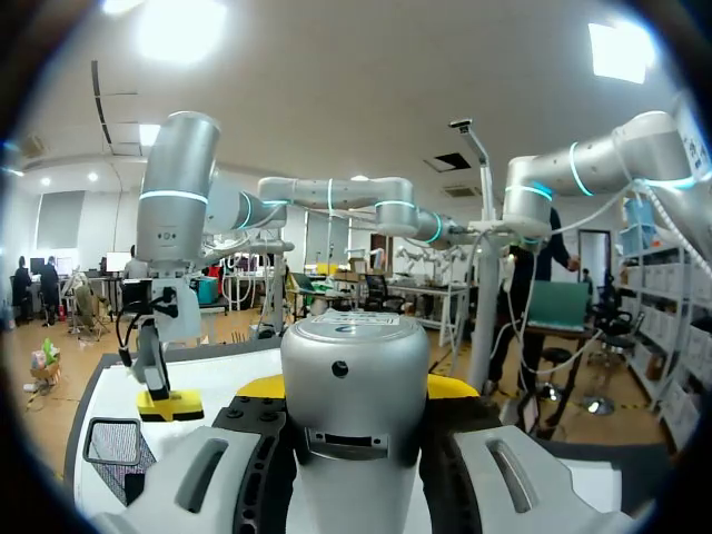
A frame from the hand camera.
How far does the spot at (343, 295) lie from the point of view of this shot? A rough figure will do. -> Roughly 2.34 meters from the viewpoint.
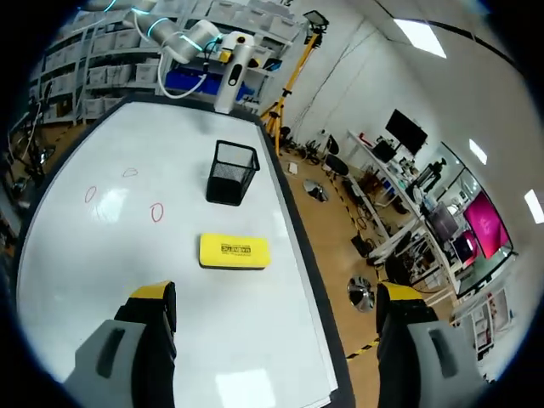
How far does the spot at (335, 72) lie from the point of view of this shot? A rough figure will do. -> Roughly 2.00 meters from the viewpoint.
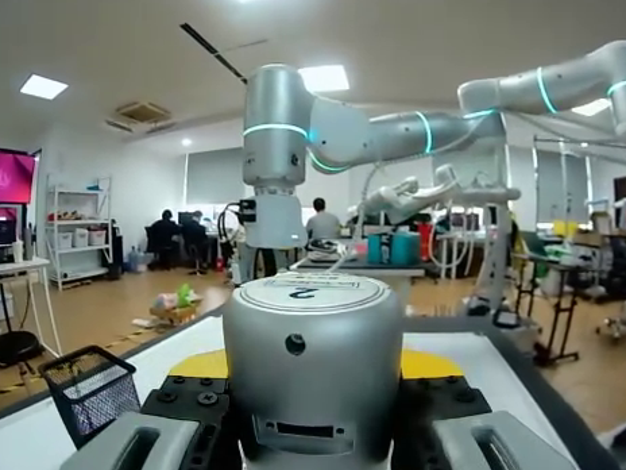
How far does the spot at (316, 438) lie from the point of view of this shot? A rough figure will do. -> Roughly 0.06 meters from the viewpoint.
